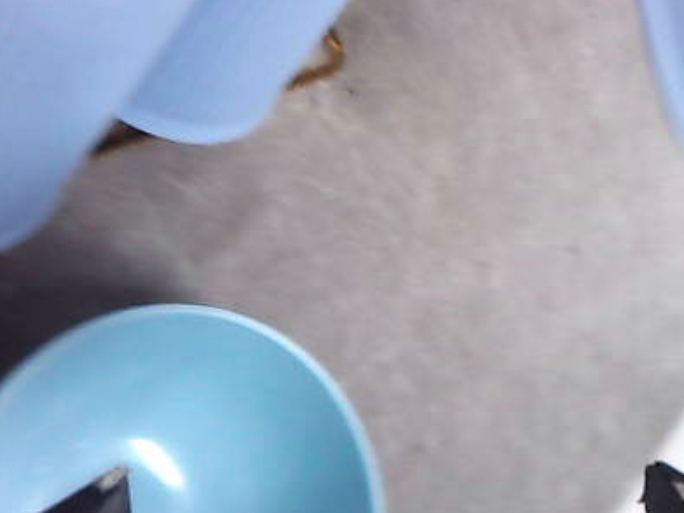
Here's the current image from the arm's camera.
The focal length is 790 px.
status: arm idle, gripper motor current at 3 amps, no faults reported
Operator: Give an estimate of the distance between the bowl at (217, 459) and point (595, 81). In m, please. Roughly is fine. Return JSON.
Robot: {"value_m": 0.38}
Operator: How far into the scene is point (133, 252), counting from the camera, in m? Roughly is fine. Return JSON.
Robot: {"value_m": 0.28}
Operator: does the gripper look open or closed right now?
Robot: it looks open, with its two dark tips far apart.
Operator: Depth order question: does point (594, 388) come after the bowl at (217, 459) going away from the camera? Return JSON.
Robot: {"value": true}
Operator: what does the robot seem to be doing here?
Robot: it seems to be reaching toward a blue bowl, maybe to pick it up.
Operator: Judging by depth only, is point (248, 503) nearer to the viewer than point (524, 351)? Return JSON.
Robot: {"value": true}
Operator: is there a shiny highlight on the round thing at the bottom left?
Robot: yes, there is
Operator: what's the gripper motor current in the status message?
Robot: the gripper motor current is 3 amps.
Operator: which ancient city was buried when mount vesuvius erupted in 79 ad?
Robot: pompeii
